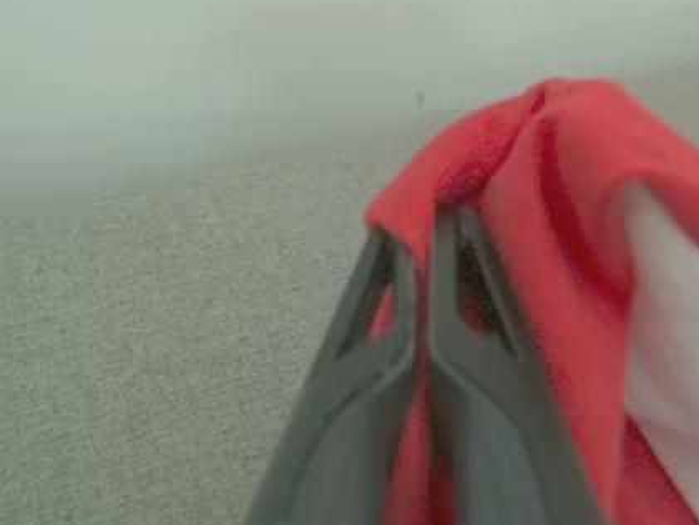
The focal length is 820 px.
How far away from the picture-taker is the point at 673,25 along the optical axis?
58.8 cm

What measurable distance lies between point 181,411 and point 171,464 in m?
0.02

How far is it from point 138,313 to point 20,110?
0.22 meters

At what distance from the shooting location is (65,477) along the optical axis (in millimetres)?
224

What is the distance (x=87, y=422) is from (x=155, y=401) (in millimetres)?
19

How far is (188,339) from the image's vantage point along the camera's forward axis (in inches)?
10.21

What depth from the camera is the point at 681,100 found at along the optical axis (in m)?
0.40

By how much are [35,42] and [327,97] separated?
175 millimetres

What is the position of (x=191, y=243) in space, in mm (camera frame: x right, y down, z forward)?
(-57, -8, 295)

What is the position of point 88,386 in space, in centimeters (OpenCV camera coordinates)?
(-7.5, 3.5, 24.5)

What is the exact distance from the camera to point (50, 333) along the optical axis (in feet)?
0.85

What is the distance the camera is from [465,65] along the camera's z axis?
21.17 inches

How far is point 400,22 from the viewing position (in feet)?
1.62

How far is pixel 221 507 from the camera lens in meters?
0.22

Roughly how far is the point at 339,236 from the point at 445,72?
27.3cm

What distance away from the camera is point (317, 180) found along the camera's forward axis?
33.0 centimetres

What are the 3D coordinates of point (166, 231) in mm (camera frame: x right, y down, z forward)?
(-67, -12, 301)
